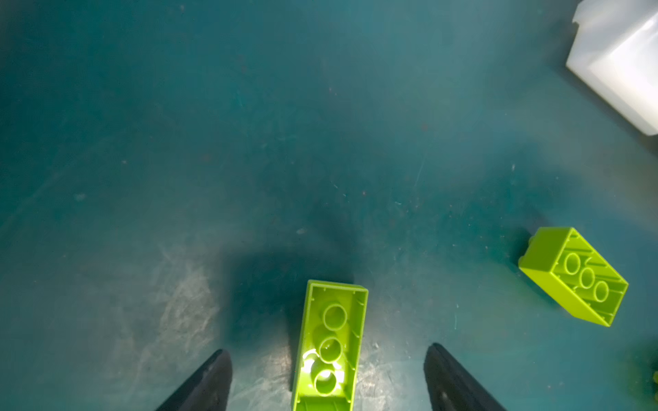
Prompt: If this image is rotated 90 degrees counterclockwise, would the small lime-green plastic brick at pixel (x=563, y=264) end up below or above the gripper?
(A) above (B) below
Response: A

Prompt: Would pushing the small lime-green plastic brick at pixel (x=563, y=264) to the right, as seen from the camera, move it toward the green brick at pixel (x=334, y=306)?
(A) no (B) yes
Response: A

